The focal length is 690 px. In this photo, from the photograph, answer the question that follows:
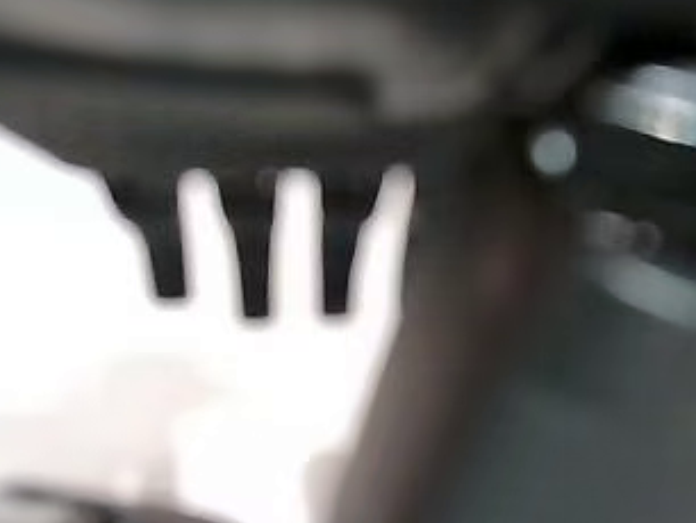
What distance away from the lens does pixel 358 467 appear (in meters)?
0.067

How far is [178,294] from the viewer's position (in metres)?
0.193

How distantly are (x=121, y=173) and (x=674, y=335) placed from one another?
0.224 feet

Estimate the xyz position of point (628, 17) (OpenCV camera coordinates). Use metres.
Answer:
(0.019, -0.016, 0.051)

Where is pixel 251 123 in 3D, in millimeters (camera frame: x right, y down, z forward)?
(-9, -12, 63)

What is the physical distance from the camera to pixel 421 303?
6.2 cm

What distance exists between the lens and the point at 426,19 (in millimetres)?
48

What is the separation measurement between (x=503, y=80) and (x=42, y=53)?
34 mm

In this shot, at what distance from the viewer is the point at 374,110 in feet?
0.195

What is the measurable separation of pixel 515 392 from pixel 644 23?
26 mm

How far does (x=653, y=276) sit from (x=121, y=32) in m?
0.038

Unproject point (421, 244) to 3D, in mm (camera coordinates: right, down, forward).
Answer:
(7, -1, 68)

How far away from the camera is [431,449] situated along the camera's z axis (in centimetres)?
5.5

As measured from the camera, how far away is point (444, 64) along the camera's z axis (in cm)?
5.3

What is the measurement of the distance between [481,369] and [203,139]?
3.5 cm

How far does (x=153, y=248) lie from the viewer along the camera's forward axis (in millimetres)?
174

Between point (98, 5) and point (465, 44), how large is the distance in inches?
0.96

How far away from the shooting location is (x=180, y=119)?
0.062 metres
